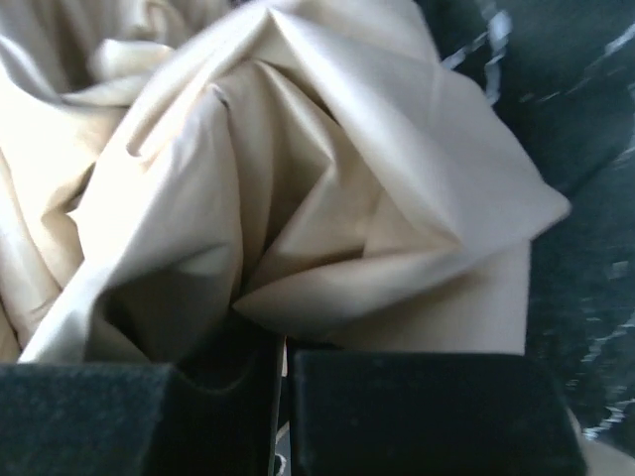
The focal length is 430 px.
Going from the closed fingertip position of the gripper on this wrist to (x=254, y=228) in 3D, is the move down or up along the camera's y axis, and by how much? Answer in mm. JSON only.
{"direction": "up", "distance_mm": 21}

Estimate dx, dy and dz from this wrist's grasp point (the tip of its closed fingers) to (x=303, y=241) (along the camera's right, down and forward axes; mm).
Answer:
(8, -18, -62)

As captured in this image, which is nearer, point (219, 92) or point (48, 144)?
point (219, 92)

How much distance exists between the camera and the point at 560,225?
0.331 feet

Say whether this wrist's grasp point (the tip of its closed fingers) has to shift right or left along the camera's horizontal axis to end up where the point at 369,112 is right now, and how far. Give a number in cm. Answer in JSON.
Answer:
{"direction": "right", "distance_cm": 2.1}

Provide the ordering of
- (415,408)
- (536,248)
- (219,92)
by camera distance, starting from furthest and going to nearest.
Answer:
(536,248)
(219,92)
(415,408)

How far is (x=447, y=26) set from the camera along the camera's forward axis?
90mm

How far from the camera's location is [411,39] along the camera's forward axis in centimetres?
8.8

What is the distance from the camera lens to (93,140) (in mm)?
112

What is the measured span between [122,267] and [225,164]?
1.05 inches

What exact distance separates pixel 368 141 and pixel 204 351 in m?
0.052

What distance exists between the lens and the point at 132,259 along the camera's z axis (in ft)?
0.243

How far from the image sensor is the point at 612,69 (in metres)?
0.081

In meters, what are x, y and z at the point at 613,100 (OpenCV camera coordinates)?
(0.057, -0.026, 0.083)

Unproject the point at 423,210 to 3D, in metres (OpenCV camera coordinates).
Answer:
(0.019, -0.005, 0.078)

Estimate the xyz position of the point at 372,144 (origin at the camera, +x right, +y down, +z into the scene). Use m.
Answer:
(0.010, -0.017, 0.080)

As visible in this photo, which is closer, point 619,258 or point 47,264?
point 619,258

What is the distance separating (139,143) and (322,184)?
1.76 inches

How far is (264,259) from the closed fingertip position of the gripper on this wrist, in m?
0.061

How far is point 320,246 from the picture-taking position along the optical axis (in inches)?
3.42

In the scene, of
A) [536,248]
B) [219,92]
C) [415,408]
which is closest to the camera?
[415,408]

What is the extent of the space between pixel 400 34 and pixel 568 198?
0.052 metres

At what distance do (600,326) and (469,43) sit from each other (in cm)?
7.8

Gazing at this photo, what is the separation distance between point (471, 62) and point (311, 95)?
0.115 feet

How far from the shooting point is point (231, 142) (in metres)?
0.084

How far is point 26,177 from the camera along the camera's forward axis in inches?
4.64
